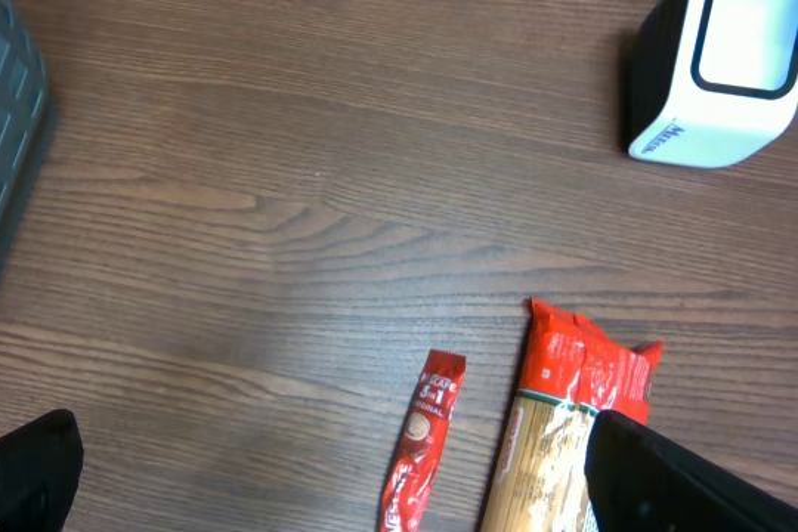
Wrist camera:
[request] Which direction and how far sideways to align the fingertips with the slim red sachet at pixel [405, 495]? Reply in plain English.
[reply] The off-center distance of the slim red sachet at pixel [405, 495] from the gripper centerline is 5.0 cm to the right.
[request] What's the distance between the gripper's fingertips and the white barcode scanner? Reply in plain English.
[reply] The white barcode scanner is located 38.2 cm from the end effector's fingertips.
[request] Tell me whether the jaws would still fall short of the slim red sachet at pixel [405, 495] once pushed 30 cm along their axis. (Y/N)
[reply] N.
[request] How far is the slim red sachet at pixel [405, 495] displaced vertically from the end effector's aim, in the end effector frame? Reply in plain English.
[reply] In gripper coordinates, the vertical delta from the gripper's pointing axis to the slim red sachet at pixel [405, 495] is 19.2 cm down.
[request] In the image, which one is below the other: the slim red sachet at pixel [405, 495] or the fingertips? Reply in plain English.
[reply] The slim red sachet at pixel [405, 495] appears below the fingertips in the image.
